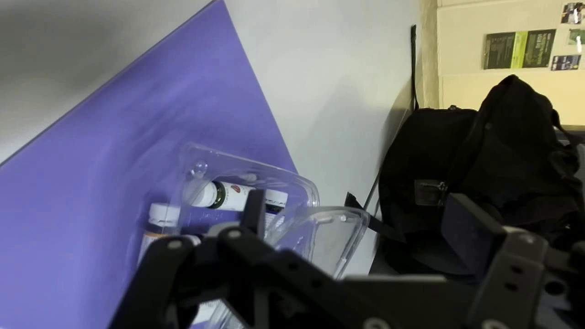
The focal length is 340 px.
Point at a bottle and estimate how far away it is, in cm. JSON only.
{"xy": [222, 195], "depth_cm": 27.2}
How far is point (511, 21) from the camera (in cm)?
428.4
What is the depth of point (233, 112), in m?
0.314
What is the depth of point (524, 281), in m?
0.088
